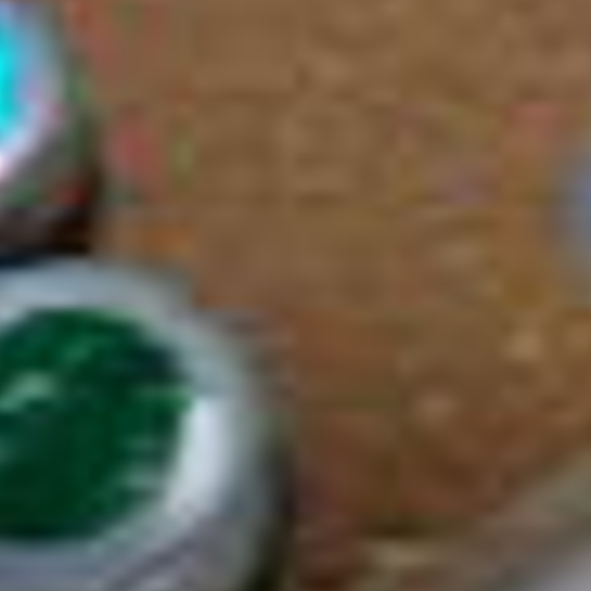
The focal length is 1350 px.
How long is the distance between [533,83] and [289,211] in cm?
6.6

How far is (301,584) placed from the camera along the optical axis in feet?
0.796

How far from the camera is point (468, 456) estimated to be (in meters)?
0.255

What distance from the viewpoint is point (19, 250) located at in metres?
0.260

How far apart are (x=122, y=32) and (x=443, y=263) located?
0.319 feet

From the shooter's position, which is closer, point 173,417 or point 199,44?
point 173,417

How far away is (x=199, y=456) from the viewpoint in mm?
218

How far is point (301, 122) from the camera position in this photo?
29.9 cm

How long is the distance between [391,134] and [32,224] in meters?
0.084

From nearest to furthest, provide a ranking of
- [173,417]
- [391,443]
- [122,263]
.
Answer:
1. [173,417]
2. [391,443]
3. [122,263]

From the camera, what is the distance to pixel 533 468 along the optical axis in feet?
0.832

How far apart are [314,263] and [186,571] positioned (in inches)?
3.29

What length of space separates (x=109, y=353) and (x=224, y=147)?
0.086 m

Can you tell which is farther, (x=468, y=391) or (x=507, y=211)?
(x=507, y=211)

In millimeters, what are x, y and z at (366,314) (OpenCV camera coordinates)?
(14, 4, 272)

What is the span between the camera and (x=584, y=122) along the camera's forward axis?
0.297m

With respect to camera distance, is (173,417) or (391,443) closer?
(173,417)

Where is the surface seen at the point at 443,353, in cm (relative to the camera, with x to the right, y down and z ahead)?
(2.9, 1.1, 26.7)

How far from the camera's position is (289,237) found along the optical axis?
28.3 cm

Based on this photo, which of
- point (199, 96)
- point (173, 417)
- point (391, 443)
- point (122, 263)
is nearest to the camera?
point (173, 417)

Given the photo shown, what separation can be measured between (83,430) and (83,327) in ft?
0.064

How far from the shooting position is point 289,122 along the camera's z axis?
299mm

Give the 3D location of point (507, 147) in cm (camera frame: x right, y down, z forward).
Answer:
(4.6, -3.3, 29.4)
